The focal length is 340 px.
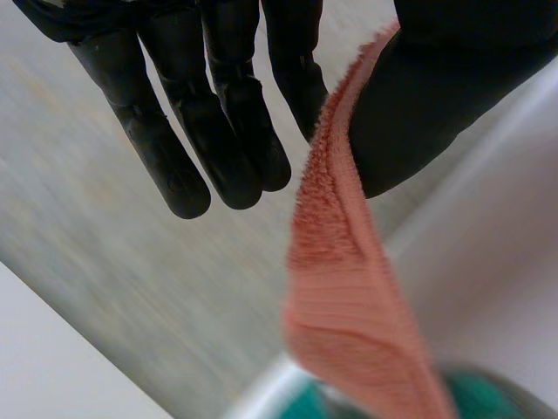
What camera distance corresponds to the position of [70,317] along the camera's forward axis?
53.5 cm

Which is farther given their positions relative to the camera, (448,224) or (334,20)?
(334,20)

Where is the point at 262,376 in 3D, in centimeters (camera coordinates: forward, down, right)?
(57.8, 27.8, -2.9)

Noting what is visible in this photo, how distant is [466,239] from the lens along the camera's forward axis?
44.3 centimetres

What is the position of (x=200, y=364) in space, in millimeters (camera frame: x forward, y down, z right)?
(571, 254, -132)

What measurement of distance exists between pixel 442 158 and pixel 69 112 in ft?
2.149

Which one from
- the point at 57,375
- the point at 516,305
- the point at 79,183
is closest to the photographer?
the point at 516,305

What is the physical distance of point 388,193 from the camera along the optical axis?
630 mm

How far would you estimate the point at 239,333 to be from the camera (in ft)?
1.909

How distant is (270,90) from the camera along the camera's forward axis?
1.942ft

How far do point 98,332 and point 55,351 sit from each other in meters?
0.076

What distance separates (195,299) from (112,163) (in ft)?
0.848

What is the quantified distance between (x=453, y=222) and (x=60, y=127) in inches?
24.39

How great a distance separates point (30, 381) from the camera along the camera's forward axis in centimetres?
41.4

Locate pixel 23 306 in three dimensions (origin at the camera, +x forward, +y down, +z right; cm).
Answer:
(48.9, 13.6, -36.9)

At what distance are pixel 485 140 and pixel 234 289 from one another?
21.46 inches

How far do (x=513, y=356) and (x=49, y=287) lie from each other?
1.986ft

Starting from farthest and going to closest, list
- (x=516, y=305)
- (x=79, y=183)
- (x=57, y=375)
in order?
(x=79, y=183) → (x=57, y=375) → (x=516, y=305)

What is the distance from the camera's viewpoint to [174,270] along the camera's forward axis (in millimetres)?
563

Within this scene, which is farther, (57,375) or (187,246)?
(187,246)

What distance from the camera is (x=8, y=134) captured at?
52.1 cm

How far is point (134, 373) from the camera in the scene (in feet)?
1.810

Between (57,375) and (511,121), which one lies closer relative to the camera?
(57,375)
